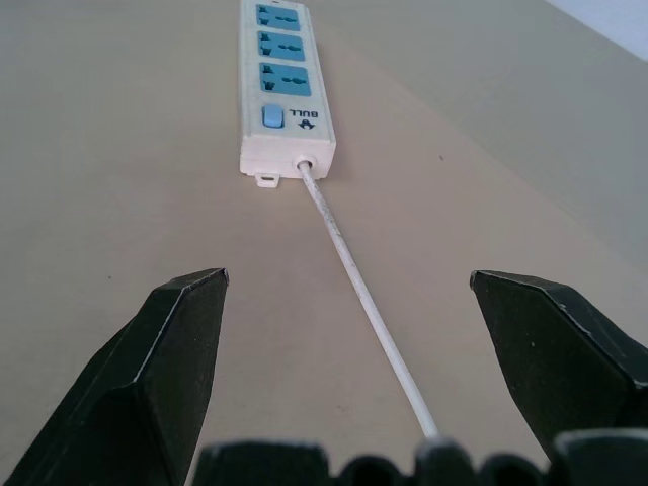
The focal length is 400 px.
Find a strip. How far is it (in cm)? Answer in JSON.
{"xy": [286, 80], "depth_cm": 26.9}
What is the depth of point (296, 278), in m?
0.23
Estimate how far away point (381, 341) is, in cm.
21.3
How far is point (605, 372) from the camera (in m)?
0.06
